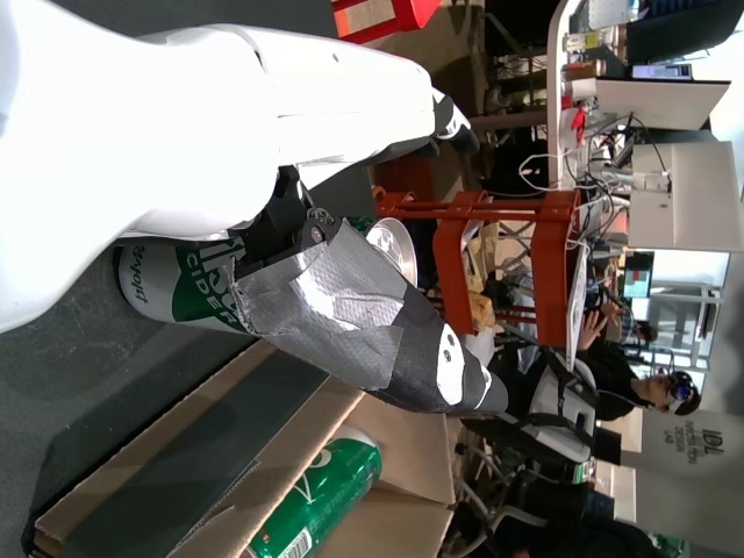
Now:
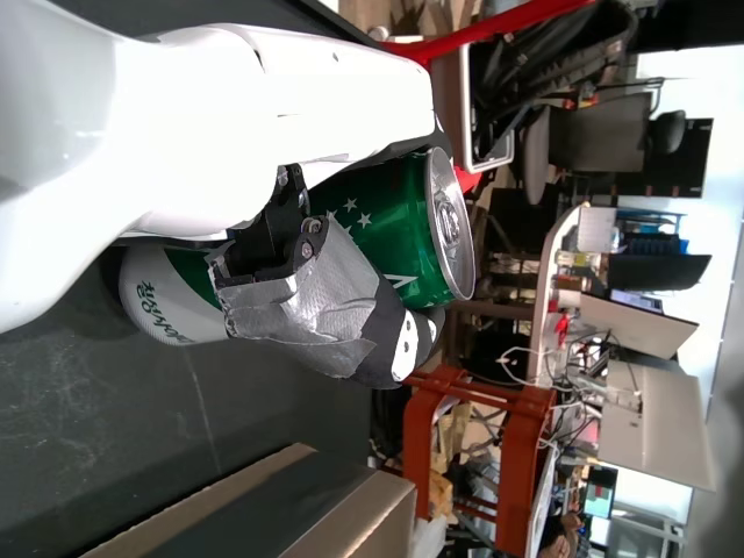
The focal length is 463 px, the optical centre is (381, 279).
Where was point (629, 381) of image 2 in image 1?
[656, 163]
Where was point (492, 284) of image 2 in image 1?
[501, 93]
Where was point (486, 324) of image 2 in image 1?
[503, 139]
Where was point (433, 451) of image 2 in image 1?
[467, 275]
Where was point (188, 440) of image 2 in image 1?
hidden
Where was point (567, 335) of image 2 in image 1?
[586, 129]
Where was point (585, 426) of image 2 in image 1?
[613, 218]
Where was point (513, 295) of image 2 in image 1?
[526, 100]
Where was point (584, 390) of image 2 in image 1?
[609, 182]
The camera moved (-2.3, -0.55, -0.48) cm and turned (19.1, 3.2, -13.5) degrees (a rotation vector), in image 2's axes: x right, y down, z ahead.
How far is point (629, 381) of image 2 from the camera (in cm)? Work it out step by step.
In image 1: (656, 163)
Lens distortion: small
Corrected for the turn = (656, 163) rotated by (-19.1, -3.2, 13.5) degrees = (622, 381)
Disparity in x = 622 - 629 = -7 px, too small to triangulate
Depth ≈ 160.9 cm
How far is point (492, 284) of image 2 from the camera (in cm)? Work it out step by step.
In image 1: (501, 93)
Lens distortion: small
Corrected for the turn = (501, 93) rotated by (-19.1, -3.2, 13.5) degrees = (487, 284)
Disparity in x = 487 - 492 = -5 px, too small to triangulate
Depth ≈ 328.3 cm
